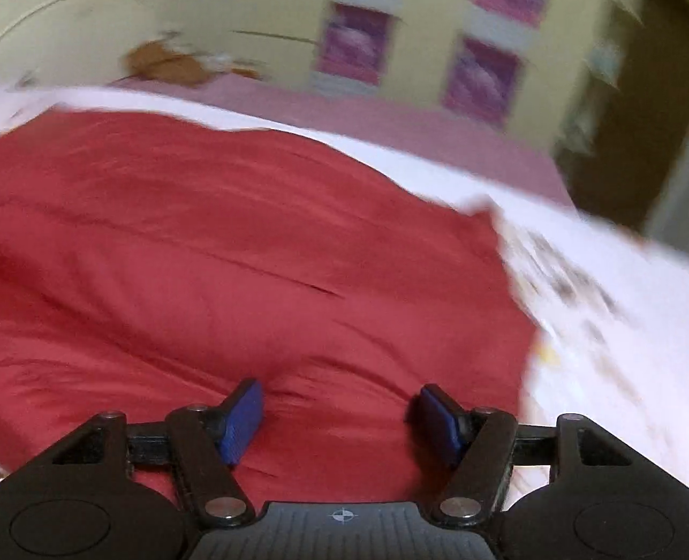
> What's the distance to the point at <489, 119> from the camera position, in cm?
202.3 cm
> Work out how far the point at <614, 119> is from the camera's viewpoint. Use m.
2.070 m
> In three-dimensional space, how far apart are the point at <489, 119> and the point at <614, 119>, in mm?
999 mm
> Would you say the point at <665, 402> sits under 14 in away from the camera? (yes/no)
yes
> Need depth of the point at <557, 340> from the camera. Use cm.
23.8 cm
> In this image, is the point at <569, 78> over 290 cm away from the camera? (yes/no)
no
